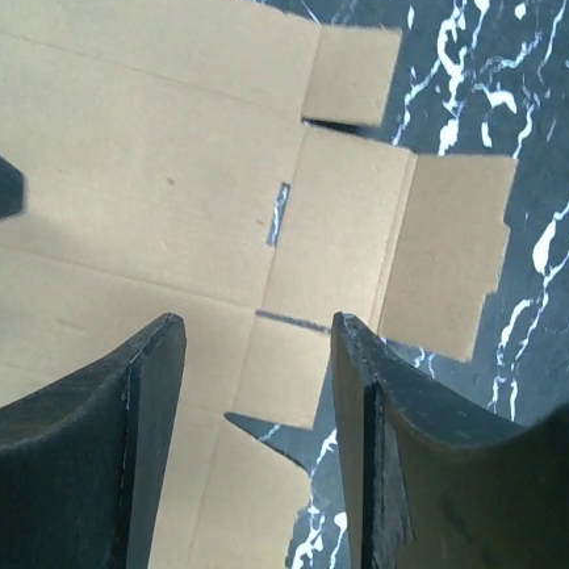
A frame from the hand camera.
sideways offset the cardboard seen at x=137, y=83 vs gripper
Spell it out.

left six centimetres

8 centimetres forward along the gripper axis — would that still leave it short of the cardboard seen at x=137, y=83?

yes

